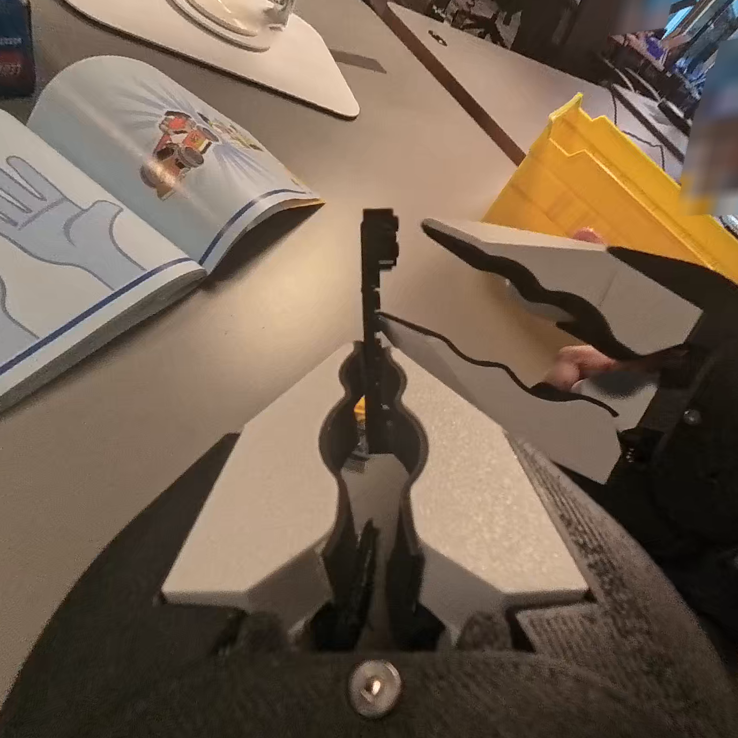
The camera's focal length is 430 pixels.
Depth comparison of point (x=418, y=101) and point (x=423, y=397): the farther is point (x=418, y=101).
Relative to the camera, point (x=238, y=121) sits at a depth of 31.0cm.
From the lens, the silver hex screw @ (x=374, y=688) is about 5.0cm away.
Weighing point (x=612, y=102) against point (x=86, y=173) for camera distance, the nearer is point (x=86, y=173).
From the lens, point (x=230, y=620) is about 5.9cm away.
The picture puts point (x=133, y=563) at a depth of 6.7cm.
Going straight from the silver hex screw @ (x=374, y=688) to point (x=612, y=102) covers 169.7cm.
